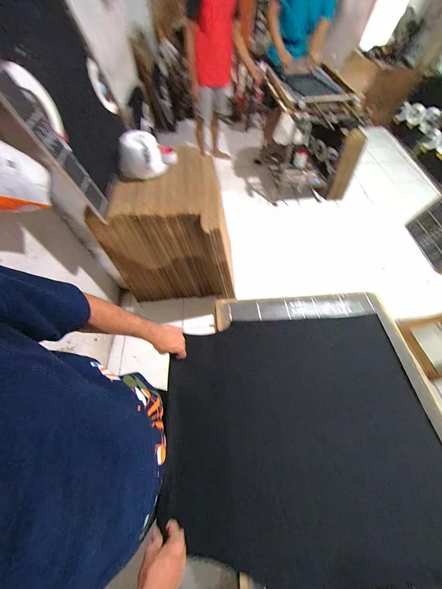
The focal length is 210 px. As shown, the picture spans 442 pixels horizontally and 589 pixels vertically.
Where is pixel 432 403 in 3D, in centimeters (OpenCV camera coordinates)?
(64.1, 33.2, 63.5)

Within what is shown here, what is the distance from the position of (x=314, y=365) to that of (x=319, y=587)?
459mm

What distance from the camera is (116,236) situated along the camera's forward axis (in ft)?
3.426

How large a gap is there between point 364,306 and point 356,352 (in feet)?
0.578

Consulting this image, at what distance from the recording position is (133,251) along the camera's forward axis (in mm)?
1134

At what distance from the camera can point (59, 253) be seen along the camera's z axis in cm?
125.8

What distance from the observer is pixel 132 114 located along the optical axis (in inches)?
84.23

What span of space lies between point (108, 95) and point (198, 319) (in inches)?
52.51

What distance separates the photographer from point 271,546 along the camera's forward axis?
0.463 m

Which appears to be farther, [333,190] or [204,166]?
[333,190]

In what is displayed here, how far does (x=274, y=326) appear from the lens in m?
0.707

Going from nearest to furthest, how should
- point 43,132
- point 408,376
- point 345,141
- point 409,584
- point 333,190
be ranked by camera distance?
point 409,584 → point 43,132 → point 408,376 → point 345,141 → point 333,190

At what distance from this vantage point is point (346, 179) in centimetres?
210.7

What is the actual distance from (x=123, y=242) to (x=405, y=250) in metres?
2.478

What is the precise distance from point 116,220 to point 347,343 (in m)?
1.114

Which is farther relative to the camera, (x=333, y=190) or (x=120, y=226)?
(x=333, y=190)

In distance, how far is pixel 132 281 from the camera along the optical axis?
1.379 metres

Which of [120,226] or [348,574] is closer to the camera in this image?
[348,574]

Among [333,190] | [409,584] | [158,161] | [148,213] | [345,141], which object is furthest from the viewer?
[333,190]

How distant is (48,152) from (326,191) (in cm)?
229.5

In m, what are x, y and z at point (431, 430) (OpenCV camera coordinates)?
(0.622, 0.401, 0.617)

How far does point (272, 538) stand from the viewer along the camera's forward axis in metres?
0.474

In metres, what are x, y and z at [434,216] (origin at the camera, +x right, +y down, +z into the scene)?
(1.935, -0.710, 1.894)
